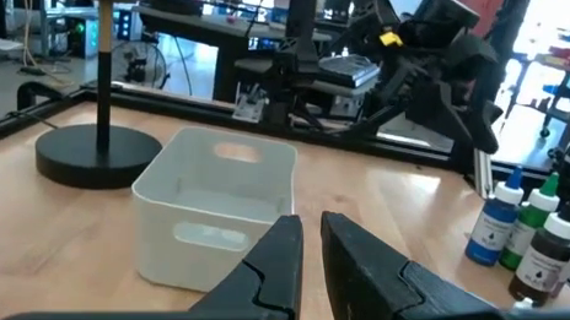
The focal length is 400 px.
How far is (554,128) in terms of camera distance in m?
3.698

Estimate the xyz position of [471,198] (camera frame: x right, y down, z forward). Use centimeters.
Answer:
(30.4, 6.2, 66.0)

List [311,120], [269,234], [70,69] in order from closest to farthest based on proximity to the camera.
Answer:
[269,234], [311,120], [70,69]

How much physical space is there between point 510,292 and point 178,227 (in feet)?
1.156

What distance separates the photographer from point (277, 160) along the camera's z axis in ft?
1.530

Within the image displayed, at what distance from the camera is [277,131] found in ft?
2.447

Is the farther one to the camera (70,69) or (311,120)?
(70,69)

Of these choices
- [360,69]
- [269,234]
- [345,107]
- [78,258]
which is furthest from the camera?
[360,69]

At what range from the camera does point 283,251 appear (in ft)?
0.262

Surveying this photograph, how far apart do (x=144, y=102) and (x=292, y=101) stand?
0.281 m

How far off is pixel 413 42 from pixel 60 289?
0.505m

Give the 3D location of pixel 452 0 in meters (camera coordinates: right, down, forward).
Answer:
(0.214, -0.204, 0.511)

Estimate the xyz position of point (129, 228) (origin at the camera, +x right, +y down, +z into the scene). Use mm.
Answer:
(-155, 69, 393)

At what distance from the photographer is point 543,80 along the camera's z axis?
3940 millimetres

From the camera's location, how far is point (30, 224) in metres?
0.367

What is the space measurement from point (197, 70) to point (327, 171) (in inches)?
112.84

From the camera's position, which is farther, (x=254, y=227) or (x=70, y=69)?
(x=70, y=69)

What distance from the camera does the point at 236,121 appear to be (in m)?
0.743

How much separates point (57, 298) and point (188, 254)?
104 millimetres

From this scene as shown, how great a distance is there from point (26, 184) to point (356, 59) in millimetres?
1024

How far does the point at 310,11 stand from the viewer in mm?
688

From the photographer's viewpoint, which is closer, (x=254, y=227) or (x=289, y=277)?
(x=289, y=277)

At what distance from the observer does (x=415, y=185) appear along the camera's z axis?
0.664 m
